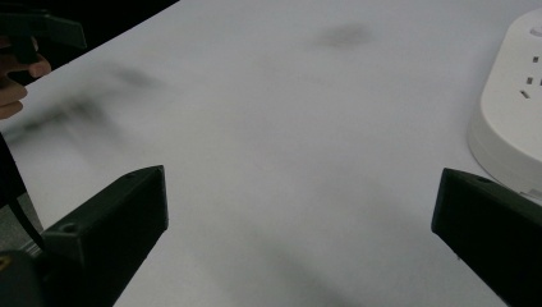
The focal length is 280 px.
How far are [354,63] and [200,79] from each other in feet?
0.592

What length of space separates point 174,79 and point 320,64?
0.185 metres

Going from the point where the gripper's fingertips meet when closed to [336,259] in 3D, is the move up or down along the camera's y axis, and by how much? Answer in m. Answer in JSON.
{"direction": "down", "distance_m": 0.055}

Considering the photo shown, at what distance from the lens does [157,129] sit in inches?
11.52

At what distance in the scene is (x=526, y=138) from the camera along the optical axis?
0.147 m

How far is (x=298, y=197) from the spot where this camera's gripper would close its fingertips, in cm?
8.7

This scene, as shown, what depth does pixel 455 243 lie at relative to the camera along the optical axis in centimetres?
8.3

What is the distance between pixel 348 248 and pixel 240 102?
18.0cm

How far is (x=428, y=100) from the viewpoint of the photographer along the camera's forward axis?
8.77 inches

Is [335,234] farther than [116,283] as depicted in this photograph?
Yes

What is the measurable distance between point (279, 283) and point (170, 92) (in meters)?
0.262

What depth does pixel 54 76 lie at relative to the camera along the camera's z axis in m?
0.461

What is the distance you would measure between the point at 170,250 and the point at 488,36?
0.330 meters

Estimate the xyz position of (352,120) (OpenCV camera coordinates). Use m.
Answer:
(0.068, -0.027, 0.230)

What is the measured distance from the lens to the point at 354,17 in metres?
0.342

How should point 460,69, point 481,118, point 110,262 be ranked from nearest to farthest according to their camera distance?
point 110,262, point 481,118, point 460,69

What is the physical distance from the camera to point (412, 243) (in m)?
0.156

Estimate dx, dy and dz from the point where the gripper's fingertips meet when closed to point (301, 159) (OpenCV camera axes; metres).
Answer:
(0.015, -0.002, 0.104)

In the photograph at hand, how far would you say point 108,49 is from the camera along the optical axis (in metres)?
0.489

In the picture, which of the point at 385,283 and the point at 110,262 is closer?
the point at 110,262

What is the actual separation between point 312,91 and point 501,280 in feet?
0.720

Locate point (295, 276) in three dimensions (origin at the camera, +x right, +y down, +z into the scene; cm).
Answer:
(1.5, 7.2, 16.0)

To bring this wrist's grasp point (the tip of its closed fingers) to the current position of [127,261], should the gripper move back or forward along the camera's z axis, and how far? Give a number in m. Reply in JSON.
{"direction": "back", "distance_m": 0.043}

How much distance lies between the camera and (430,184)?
0.176 metres

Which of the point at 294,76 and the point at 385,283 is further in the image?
the point at 294,76

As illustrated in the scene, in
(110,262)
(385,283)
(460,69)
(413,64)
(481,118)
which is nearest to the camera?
(110,262)

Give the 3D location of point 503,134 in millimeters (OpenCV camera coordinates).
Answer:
(128, -10, 152)
